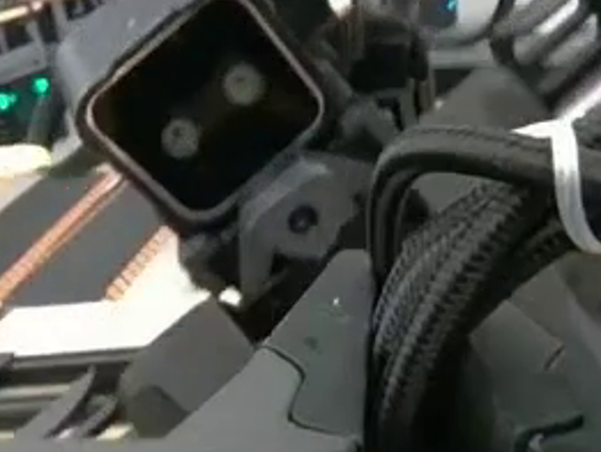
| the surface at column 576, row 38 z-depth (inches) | 7.0 |
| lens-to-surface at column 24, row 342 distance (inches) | 24.3 |
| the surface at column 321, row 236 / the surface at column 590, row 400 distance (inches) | 4.2 |
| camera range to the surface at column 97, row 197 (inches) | 133.6 |
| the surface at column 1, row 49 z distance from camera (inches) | 180.9 |
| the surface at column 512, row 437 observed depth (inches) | 2.4 |
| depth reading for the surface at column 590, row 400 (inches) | 2.6 |
